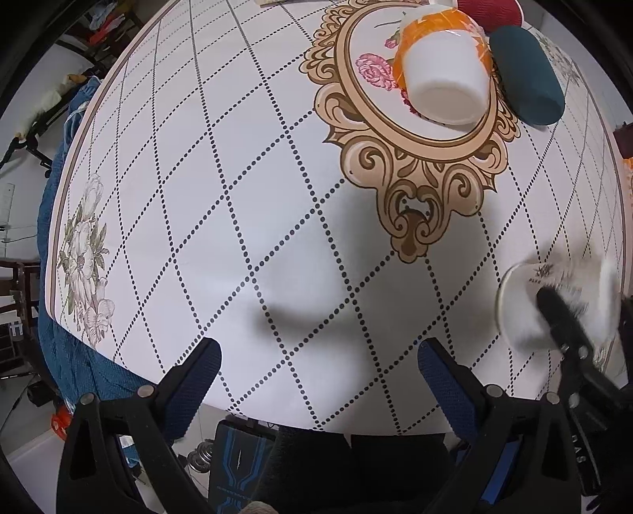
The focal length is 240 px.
From the look of it, the spot at [215, 289] is 0.175m from the camera.
Measured from the camera, the spot at [419, 308] is 0.167m away.
Of the spot at [233, 274] and the spot at [188, 419], the camera is farther from the spot at [233, 274].
The actual distance between the spot at [437, 168] and the spot at [215, 289] is close to 0.199m.
The camera is separated from the spot at [382, 290] by 0.169m.
The range from the camera to the spot at [437, 168] is 0.164m.
